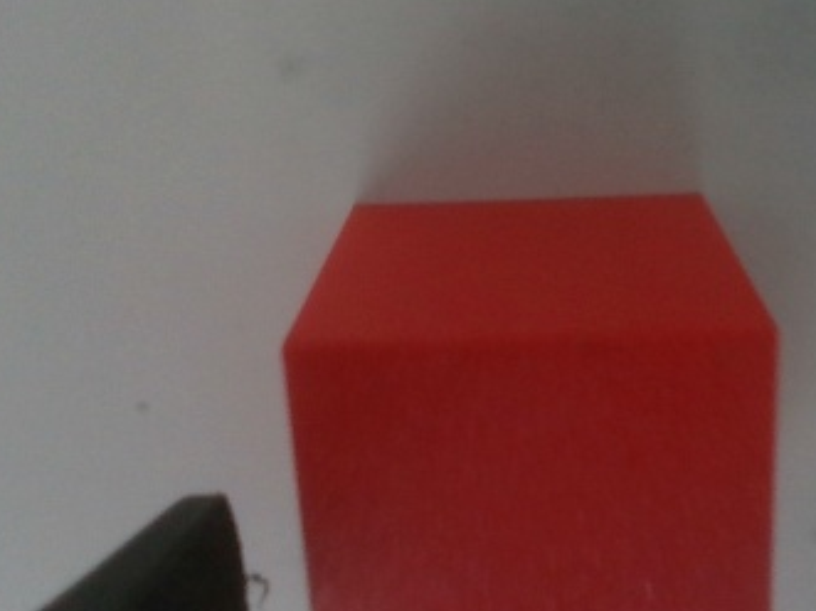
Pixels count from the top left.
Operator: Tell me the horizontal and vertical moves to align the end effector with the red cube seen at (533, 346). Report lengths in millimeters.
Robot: 7 left, 27 up
